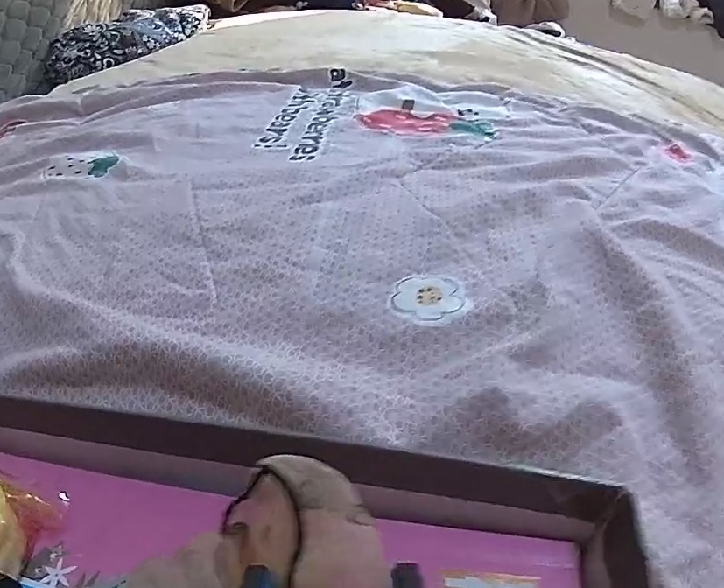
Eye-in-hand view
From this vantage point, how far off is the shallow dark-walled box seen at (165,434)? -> 6.4 in
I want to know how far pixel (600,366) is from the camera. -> 8.4 in
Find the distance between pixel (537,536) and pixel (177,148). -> 14.4 in
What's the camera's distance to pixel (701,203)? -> 14.4 in
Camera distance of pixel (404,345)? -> 8.6 in
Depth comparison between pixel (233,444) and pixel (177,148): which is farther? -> pixel (177,148)
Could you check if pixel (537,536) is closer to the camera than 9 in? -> yes
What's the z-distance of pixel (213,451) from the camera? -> 6.3 in
